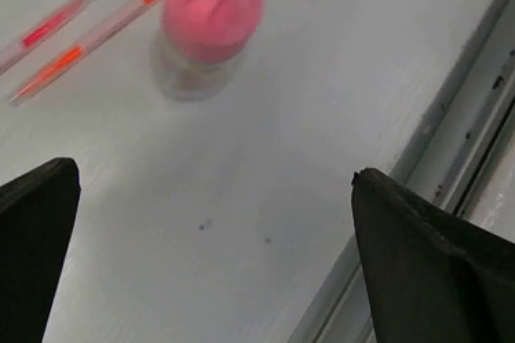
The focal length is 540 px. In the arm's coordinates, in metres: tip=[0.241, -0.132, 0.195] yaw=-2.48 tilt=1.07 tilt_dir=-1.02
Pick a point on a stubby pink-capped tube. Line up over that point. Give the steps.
Stubby pink-capped tube: at (214, 2)
Spot straight below the gripper: (168, 197)
Gap right in the picture ≈ 0.007 m
Gap up in the picture ≈ 0.071 m
Picture right, in the arm's axes = (cos(yaw), sin(yaw)) = (cos(-2.48), sin(-2.48)) = (-0.789, -0.614)
Picture up, in the arm's axes = (-sin(yaw), cos(yaw)) = (0.614, -0.789)
Move = gap right × picture right + gap up × picture up = 0.007 × (-0.789, -0.614) + 0.071 × (0.614, -0.789) = (0.038, -0.060) m
New position = tip + move = (0.241, -0.132) + (0.038, -0.060) = (0.279, -0.192) m
Length of the move = √(0.038² + (-0.060)²) = 0.071 m
Already lined up (within 0.02 m)? 0.071 ≥ 0.02, so no
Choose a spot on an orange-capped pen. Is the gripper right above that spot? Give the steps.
Orange-capped pen: at (138, 4)
Spot straight below the gripper: (168, 197)
Gap right in the picture ≈ -0.022 m
Gap up in the picture ≈ 0.118 m
Picture right, in the arm's axes = (cos(yaw), sin(yaw)) = (cos(-2.48), sin(-2.48)) = (-0.789, -0.614)
Picture up, in the arm's axes = (-sin(yaw), cos(yaw)) = (0.614, -0.789)
Move = gap right × picture right + gap up × picture up = -0.022 × (-0.789, -0.614) + 0.118 × (0.614, -0.789) = (0.090, -0.080) m
New position = tip + move = (0.241, -0.132) + (0.090, -0.080) = (0.331, -0.212) m
Length of the move = √(0.090² + (-0.080)²) = 0.120 m
Lined up (within 0.02 m)? 0.120 ≥ 0.02, so no
